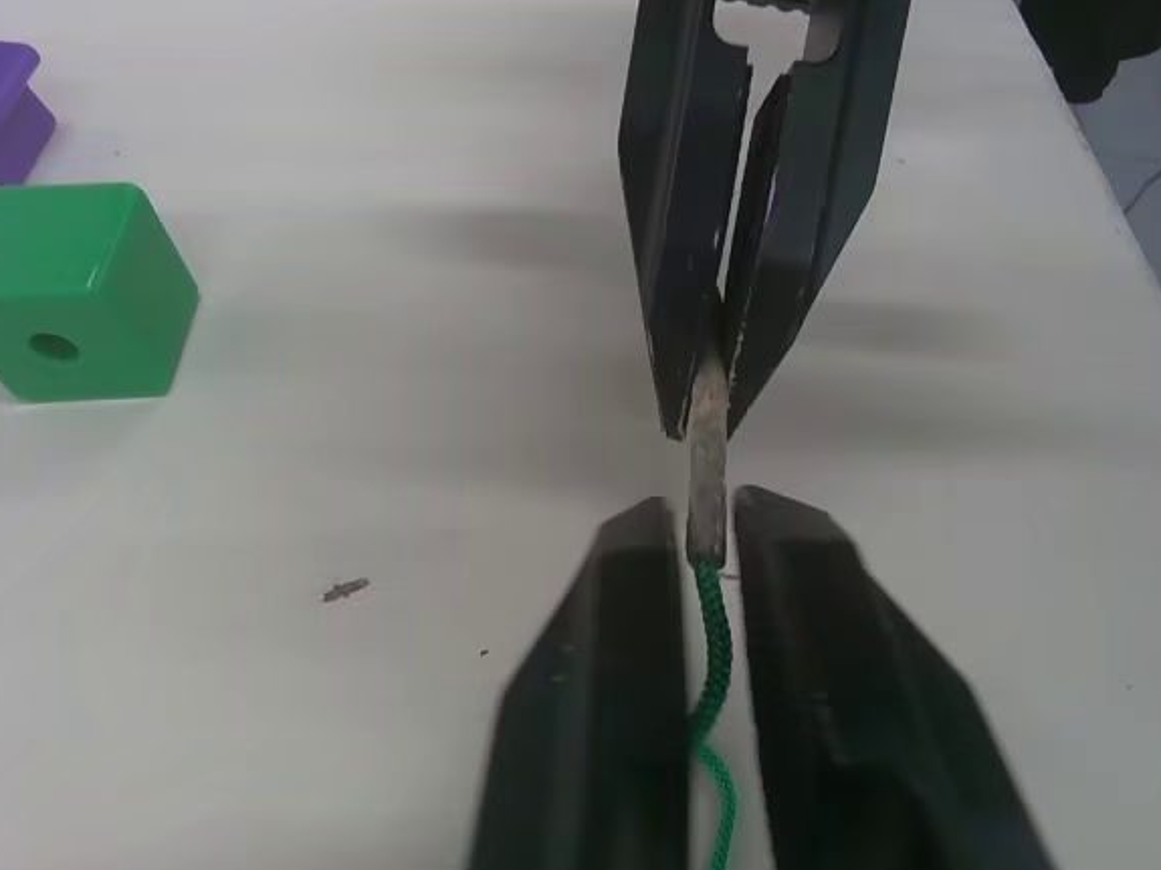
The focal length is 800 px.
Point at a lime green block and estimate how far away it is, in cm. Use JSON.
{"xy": [93, 295], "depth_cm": 13.1}
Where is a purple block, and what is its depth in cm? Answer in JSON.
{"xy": [21, 124], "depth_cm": 18.2}
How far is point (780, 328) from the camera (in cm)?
10.7
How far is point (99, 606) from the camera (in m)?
0.126
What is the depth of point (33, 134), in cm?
18.7
